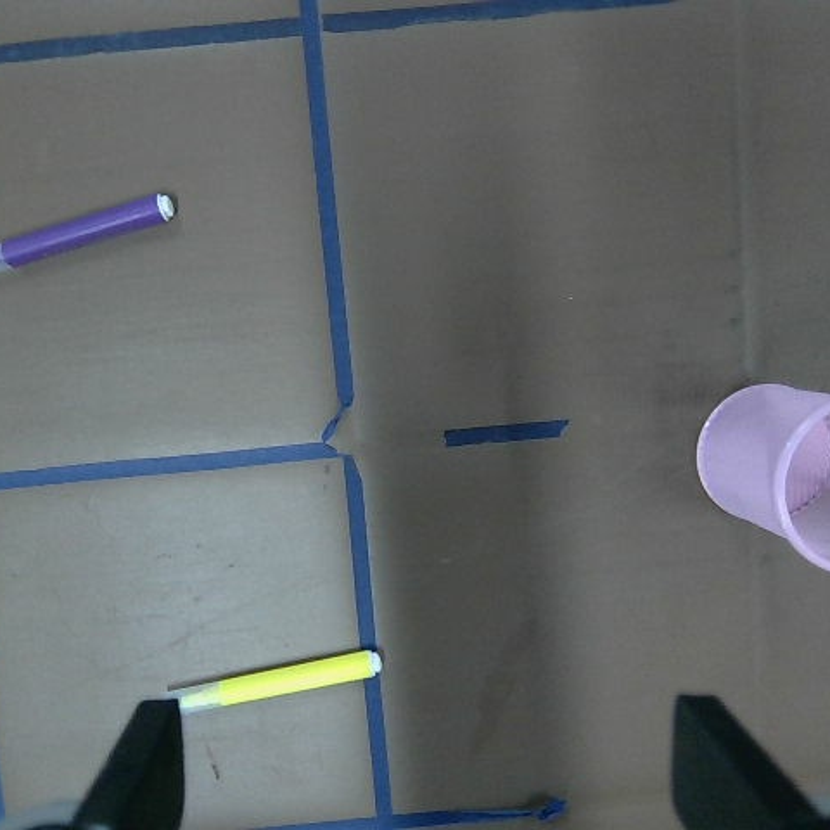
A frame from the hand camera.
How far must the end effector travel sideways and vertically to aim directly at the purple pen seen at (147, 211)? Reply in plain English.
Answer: The alignment correction needed for the purple pen seen at (147, 211) in the end effector's frame is 13.7 centimetres to the left and 14.2 centimetres up.
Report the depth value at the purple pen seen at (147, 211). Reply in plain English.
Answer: The range from the camera to the purple pen seen at (147, 211) is 44.9 centimetres.
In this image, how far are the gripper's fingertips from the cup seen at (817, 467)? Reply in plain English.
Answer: The distance from the fingertips to the cup seen at (817, 467) is 40.1 centimetres.
